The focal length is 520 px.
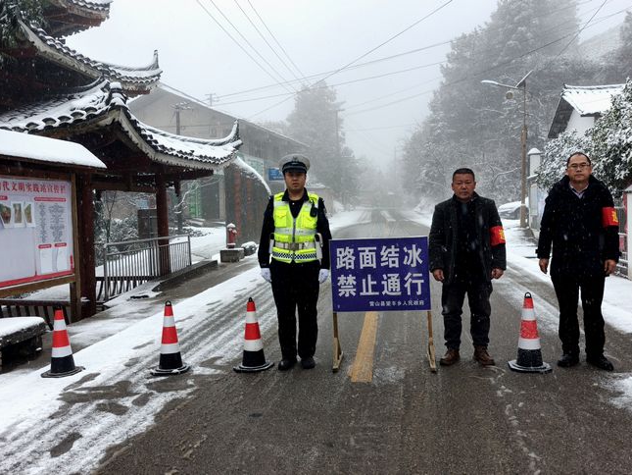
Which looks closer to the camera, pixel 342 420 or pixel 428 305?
pixel 342 420

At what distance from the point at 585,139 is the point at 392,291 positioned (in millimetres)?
16317

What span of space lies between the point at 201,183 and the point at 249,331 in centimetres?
2843

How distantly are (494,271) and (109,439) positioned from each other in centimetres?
354

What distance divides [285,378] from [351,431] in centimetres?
131

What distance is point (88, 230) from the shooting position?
29.2ft

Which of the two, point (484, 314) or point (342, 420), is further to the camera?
point (484, 314)

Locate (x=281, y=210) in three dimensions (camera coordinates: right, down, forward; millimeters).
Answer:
(-325, -259, 4977)

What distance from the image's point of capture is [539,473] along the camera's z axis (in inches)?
113

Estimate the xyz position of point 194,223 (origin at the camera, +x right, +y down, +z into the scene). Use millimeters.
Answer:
(-7415, -869, 32010)

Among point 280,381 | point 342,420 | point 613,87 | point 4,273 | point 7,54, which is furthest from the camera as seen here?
point 613,87

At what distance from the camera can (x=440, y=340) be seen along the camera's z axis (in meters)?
6.00

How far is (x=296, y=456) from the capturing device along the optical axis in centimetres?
322

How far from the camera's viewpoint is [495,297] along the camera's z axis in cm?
862

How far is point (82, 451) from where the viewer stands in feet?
11.3

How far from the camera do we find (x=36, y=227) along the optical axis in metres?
7.14

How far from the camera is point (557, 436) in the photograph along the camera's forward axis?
3314 millimetres

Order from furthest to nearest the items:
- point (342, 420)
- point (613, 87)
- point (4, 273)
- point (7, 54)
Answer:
point (613, 87), point (7, 54), point (4, 273), point (342, 420)

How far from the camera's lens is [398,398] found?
409 cm

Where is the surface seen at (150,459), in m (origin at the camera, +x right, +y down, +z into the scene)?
(-1.03, 1.39, 3.28)

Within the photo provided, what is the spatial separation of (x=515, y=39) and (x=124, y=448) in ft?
160

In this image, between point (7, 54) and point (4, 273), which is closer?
point (4, 273)

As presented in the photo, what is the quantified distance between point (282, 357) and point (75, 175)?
16.7ft
